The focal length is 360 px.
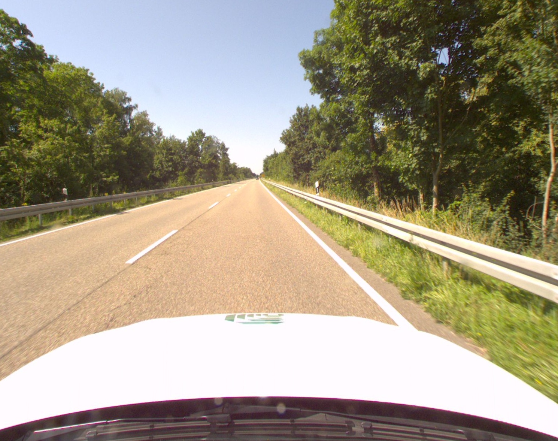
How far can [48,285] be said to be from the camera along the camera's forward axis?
5239 millimetres

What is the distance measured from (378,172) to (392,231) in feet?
64.2

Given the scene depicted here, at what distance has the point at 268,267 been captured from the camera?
6480mm

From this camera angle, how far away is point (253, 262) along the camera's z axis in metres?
6.73

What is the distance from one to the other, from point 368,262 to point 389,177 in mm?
20051

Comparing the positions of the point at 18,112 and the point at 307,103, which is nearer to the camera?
the point at 18,112

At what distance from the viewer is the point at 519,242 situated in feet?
29.2

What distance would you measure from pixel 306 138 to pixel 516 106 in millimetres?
30371

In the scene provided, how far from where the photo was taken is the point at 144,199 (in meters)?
23.3

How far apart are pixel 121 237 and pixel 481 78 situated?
496 inches

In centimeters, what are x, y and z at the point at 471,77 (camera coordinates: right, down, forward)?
(696, -515, 1332)

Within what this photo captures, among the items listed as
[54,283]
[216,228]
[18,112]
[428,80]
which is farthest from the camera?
[18,112]

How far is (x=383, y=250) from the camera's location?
6485 millimetres

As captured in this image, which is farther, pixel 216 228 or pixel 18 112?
pixel 18 112

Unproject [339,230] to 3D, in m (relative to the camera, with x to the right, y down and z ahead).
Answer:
(1.41, 0.21, 8.99)

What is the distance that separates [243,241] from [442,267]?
4774mm

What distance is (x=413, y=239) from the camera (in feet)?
19.3

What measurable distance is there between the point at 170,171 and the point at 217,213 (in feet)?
110

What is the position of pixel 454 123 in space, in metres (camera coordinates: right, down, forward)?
(6.75, -3.76, 14.31)

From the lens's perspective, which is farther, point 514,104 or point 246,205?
point 246,205

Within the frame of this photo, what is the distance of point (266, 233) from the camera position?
9980mm

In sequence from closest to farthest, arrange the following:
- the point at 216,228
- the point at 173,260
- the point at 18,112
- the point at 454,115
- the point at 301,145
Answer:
the point at 173,260 → the point at 216,228 → the point at 454,115 → the point at 18,112 → the point at 301,145

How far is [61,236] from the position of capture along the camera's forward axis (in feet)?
32.5
